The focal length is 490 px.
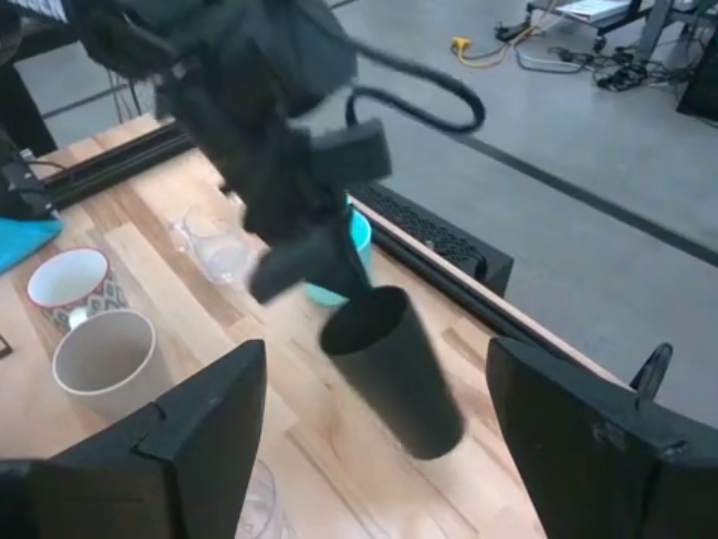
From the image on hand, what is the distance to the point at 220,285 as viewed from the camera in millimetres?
609

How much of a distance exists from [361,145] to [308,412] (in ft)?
0.933

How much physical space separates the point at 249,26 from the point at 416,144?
7.237ft

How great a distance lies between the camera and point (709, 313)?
5.209 ft

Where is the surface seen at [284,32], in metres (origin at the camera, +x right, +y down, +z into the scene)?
(-0.039, -0.123, 0.250)

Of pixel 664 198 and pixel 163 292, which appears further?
pixel 664 198

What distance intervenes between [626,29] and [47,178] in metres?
3.582

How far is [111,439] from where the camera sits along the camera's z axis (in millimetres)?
61

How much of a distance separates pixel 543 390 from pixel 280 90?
0.725 feet

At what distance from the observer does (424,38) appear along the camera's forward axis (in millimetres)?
3257

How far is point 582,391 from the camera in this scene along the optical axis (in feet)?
0.257

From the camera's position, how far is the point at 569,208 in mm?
1984

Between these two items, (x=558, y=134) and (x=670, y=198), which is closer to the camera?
(x=670, y=198)

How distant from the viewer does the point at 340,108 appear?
2715mm

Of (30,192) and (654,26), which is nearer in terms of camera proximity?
(30,192)

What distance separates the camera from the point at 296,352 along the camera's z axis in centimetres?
53.8

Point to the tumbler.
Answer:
(397, 376)

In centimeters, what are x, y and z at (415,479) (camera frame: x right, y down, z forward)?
(5.0, 19.0, 44.1)
